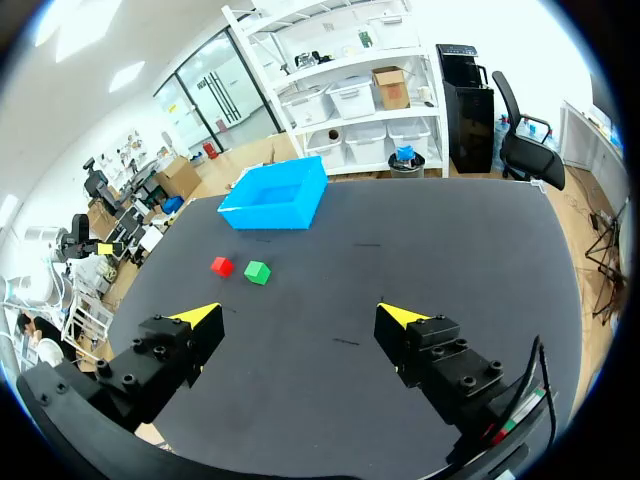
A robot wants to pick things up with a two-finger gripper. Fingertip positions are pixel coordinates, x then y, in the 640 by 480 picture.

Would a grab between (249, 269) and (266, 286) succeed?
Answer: Yes

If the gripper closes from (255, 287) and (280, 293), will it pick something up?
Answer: No

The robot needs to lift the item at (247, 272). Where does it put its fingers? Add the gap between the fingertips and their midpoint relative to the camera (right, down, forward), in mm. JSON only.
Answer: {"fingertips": [[251, 294], [273, 259]], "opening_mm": 79, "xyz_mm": [-82, 77, 369]}

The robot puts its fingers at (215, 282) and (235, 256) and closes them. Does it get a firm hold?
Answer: Yes

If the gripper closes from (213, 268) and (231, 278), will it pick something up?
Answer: Yes

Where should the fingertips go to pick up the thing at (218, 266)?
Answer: [[216, 278], [233, 258]]

